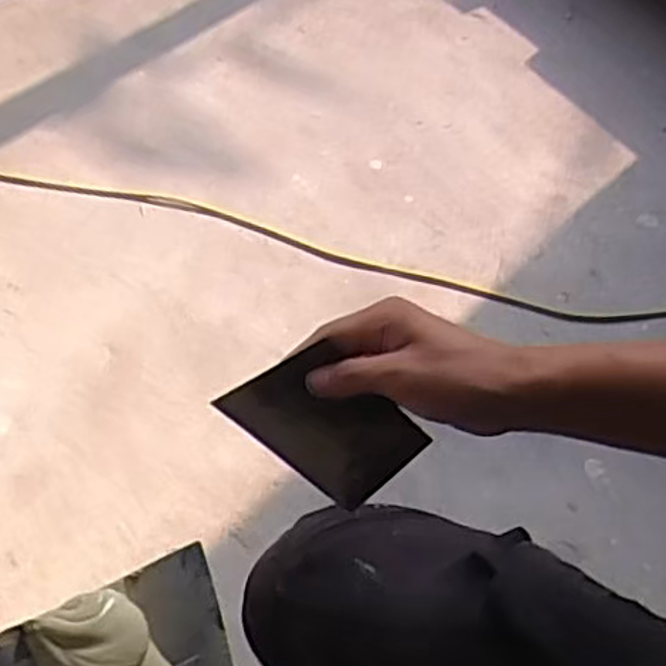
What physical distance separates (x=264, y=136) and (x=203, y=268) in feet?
0.865

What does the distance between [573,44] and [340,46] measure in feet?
1.462

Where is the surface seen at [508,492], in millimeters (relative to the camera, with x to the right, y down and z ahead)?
(196, 179, 940)

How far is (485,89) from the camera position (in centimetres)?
139.2

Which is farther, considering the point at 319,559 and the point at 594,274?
the point at 594,274

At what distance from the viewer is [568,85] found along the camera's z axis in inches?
56.06

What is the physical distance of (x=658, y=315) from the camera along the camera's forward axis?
3.738 feet

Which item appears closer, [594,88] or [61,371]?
[61,371]

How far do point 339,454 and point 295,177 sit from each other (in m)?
0.761

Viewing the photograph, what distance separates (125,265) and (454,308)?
44.8 cm

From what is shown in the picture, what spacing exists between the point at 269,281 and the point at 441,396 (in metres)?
0.683

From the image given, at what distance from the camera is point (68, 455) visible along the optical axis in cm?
96.5

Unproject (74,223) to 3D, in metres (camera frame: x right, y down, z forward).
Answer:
(-0.358, -0.152, 1.142)

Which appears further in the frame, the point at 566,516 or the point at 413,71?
the point at 413,71

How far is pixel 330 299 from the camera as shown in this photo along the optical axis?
1.115 metres

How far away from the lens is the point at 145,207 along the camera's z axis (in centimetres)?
117.1

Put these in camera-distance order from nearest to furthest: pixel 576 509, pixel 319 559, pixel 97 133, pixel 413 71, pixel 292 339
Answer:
pixel 319 559 < pixel 576 509 < pixel 292 339 < pixel 97 133 < pixel 413 71

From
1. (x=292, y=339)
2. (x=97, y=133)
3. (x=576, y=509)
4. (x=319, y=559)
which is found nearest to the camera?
(x=319, y=559)

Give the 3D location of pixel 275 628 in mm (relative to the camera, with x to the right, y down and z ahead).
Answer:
(-44, 224, 635)

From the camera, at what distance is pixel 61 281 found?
1092 millimetres

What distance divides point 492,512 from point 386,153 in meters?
0.590

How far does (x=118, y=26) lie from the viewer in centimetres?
140.8

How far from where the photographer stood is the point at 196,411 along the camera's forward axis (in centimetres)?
98.9
